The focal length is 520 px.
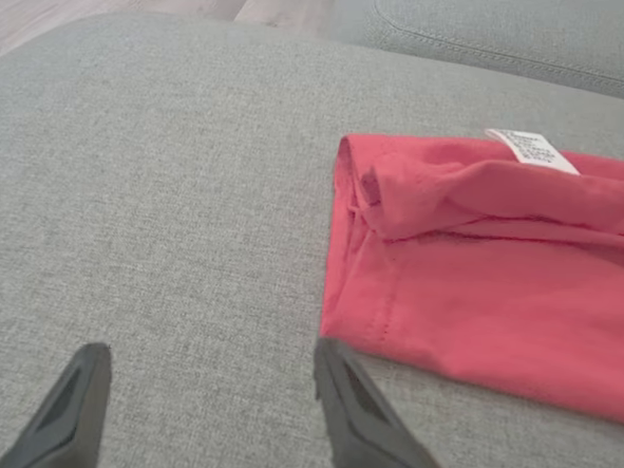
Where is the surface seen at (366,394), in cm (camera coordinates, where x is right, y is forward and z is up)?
(0.9, 8.9, -2.7)

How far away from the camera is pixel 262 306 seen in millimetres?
173

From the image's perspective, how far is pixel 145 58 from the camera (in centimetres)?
31.3

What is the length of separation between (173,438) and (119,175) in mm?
123

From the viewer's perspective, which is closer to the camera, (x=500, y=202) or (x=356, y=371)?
(x=356, y=371)

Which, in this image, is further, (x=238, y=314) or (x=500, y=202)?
(x=500, y=202)

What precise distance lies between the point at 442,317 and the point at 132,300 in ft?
0.335

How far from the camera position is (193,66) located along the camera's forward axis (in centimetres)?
31.3

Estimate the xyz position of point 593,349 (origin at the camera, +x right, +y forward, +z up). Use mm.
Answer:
(89, 179, -37)

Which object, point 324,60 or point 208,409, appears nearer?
point 208,409

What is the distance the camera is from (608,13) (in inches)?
24.61

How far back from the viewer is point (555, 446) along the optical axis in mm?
156

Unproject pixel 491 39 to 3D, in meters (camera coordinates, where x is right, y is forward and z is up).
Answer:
(0.167, 0.565, 0.184)

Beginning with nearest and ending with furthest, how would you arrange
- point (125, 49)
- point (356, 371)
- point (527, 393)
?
1. point (356, 371)
2. point (527, 393)
3. point (125, 49)

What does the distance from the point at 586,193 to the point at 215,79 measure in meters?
0.191

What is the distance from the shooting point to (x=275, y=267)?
0.187 m

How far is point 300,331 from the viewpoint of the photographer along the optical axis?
0.168 meters

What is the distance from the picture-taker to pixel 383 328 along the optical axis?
16.6 cm

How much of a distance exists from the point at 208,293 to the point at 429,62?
0.923ft

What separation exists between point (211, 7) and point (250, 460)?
61.56 inches

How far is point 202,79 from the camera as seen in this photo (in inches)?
11.68

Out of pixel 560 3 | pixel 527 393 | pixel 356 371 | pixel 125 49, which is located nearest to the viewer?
pixel 356 371

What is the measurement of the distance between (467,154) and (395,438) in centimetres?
16.3
